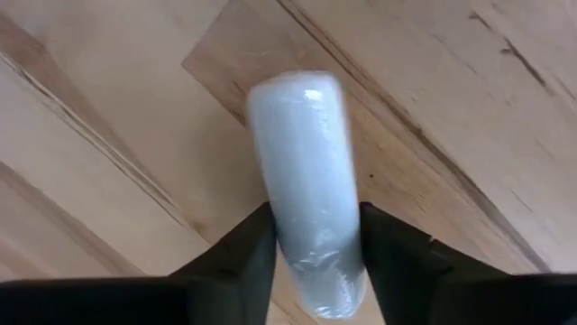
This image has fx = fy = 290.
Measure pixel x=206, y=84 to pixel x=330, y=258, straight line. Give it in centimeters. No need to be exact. Roughly 7 cm.
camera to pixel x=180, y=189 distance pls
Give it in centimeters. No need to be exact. Close to 12 cm.
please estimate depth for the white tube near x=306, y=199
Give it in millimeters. Maybe 87 mm.
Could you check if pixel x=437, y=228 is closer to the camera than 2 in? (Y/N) N
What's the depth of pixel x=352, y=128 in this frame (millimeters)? Estimated at 97 mm.
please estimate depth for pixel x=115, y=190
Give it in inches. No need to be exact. That's 5 in.
